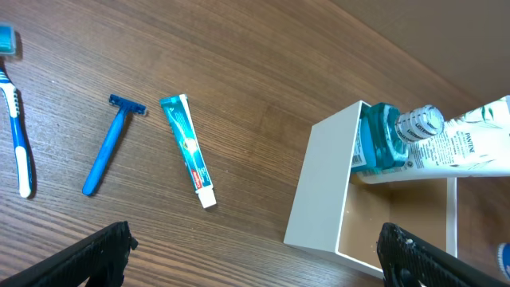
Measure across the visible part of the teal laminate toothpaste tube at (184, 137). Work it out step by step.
Physical size ≈ 14.1 cm
Edge pixels: (172, 96), (205, 207)
Apparent size = sqrt((205 - 172)^2 + (207 - 96)^2) = 116 px
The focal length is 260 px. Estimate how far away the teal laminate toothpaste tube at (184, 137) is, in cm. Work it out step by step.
Distance = focal length * physical size / apparent size = 260 * 14.1 / 116 = 31.6 cm
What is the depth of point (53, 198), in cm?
25.5
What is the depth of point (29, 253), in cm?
23.8
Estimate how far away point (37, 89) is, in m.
0.273
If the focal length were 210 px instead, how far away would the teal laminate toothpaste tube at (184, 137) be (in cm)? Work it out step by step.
Distance = focal length * physical size / apparent size = 210 * 14.1 / 116 = 25.5 cm
